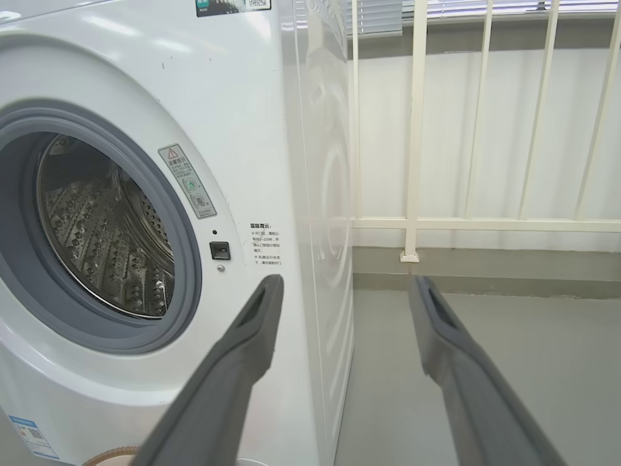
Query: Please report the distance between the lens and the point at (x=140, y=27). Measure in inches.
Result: 12.3 in
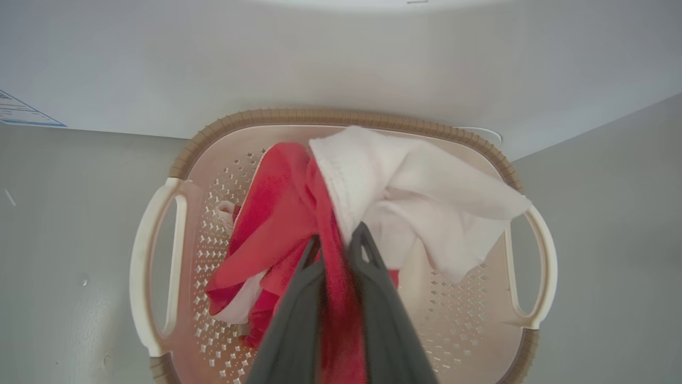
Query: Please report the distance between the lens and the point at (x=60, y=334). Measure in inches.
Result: 11.1 in
